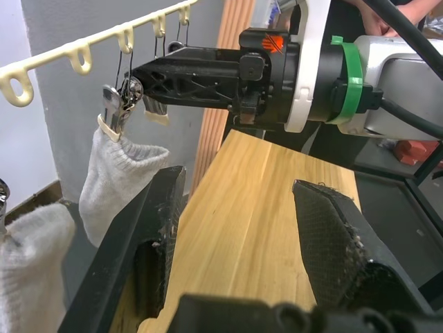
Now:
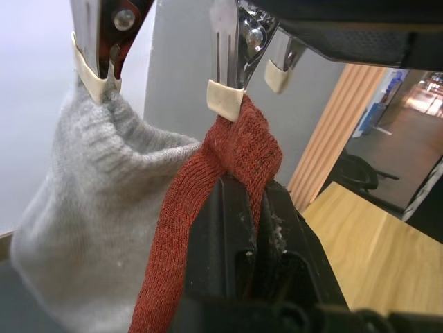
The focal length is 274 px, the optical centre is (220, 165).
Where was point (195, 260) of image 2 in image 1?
on the gripper
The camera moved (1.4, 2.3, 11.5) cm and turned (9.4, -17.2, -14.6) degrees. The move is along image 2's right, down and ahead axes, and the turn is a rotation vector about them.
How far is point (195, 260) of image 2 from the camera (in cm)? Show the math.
Match in image 1: it moves with the camera, so can't triangulate
Depth by eye ≈ 6.0 cm
